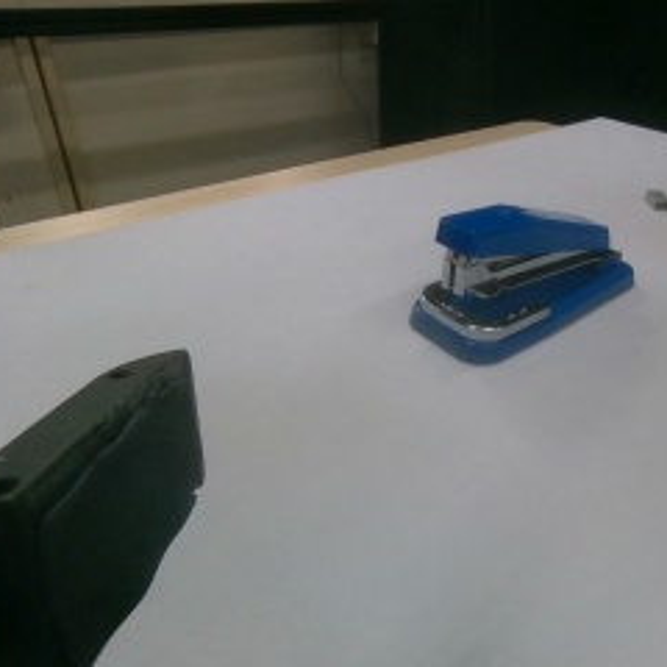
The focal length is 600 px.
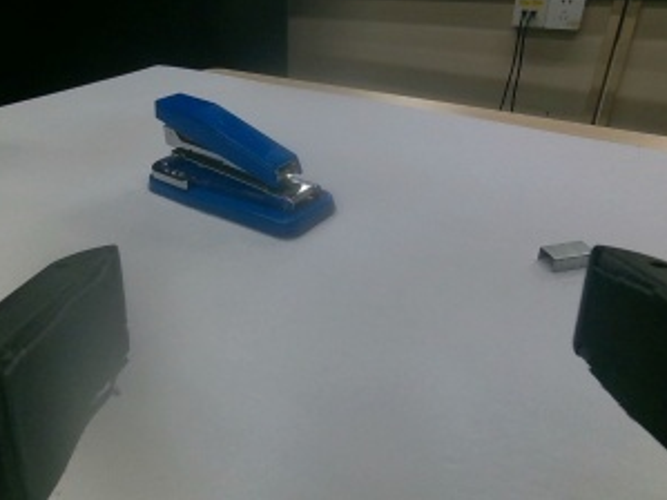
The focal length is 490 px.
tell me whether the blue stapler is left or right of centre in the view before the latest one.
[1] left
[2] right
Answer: 2
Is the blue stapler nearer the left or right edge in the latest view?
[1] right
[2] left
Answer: 2
